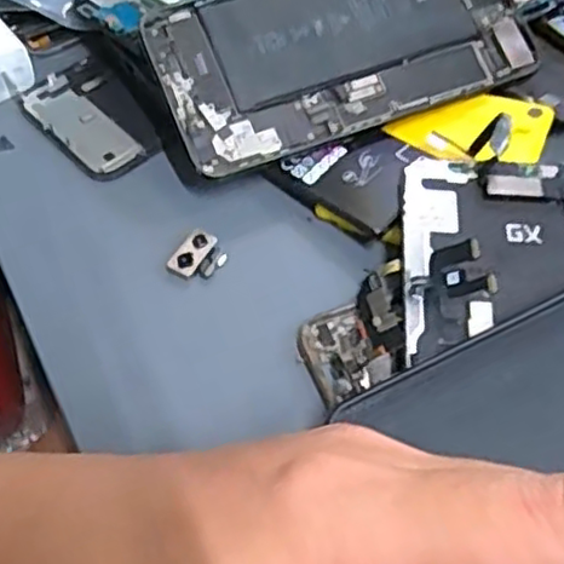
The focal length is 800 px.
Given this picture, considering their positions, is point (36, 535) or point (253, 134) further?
point (253, 134)

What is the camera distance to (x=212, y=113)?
12.15 inches

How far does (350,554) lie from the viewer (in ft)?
0.517

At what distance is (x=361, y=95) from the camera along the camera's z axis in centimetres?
32.3

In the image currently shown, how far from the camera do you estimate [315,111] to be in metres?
0.319

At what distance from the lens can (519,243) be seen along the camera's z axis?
0.957ft

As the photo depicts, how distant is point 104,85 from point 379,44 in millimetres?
123

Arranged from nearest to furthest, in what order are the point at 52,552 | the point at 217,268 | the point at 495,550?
the point at 495,550 < the point at 52,552 < the point at 217,268

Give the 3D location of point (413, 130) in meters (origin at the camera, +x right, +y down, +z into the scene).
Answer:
(0.052, -0.062, 0.328)

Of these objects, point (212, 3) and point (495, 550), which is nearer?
point (495, 550)

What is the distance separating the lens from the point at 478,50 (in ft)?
1.112

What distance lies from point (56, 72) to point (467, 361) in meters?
0.231

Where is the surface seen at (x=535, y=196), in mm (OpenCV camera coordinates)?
(91, -31, 299)

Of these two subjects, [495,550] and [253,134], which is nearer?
[495,550]

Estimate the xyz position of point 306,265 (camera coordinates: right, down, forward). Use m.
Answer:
(0.009, -0.006, 0.305)

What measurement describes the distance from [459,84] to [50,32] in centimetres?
19.3

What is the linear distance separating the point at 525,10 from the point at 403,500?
26.5 cm

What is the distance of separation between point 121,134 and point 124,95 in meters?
0.025

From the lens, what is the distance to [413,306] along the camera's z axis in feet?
0.920

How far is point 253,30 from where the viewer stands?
0.322m

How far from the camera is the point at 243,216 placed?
31.7 cm

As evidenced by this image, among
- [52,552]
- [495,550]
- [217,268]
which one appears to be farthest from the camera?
[217,268]

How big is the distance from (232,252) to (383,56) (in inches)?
4.05
